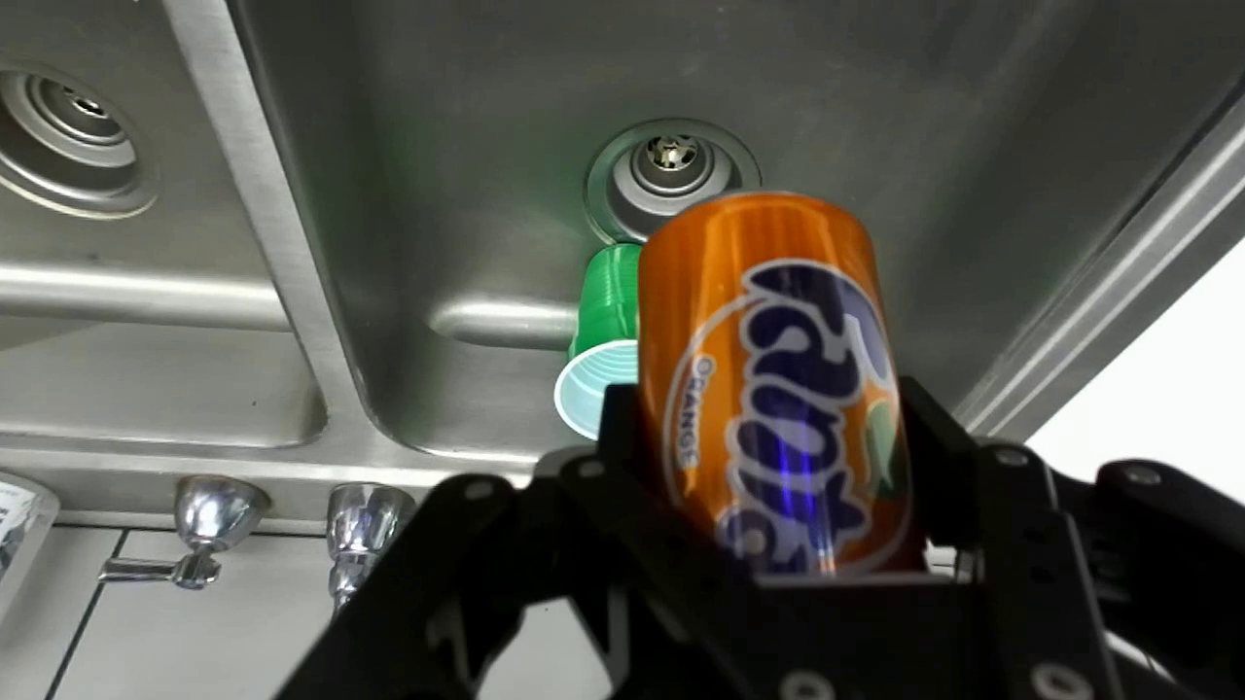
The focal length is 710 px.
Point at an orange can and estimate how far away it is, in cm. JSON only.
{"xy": [767, 291], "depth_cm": 13.8}
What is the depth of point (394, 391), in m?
0.463
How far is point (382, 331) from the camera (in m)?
0.438
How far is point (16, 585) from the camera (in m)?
0.466
